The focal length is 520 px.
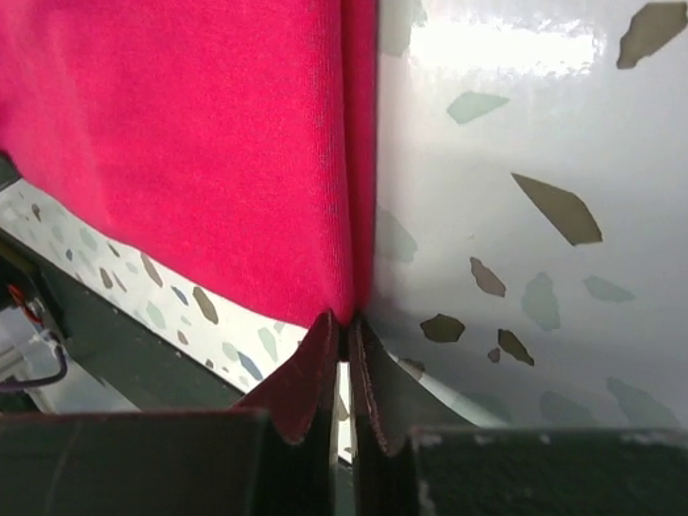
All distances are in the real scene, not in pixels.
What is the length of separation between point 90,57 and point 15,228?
0.296m

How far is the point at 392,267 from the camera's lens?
0.128 m

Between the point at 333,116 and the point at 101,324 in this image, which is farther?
the point at 101,324

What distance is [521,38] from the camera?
8.0 centimetres

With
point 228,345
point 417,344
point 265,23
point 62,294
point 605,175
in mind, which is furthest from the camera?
point 62,294

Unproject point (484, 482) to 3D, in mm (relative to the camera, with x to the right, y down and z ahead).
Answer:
(9, 14, 31)

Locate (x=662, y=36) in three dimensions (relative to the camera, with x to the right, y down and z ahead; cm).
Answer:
(4.3, -3.0, 6.8)

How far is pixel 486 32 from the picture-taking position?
0.084 m

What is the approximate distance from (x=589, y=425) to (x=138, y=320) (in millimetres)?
251

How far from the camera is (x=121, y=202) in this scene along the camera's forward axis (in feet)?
0.621

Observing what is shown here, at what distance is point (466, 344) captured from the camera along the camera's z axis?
124mm

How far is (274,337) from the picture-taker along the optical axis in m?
0.192

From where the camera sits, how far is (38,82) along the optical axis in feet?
0.624

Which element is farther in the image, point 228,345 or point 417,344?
point 228,345

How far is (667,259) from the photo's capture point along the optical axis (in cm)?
8.2

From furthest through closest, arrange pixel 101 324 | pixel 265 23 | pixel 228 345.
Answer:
pixel 101 324 > pixel 228 345 > pixel 265 23

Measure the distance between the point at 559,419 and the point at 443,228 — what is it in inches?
2.03

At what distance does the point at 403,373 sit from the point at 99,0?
0.417ft

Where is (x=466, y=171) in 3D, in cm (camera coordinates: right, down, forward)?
(2.4, -1.7, 10.0)

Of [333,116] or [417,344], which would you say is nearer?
[333,116]

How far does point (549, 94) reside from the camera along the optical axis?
0.269 ft

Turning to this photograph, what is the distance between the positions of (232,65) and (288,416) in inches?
3.19

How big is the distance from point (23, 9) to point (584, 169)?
182 millimetres
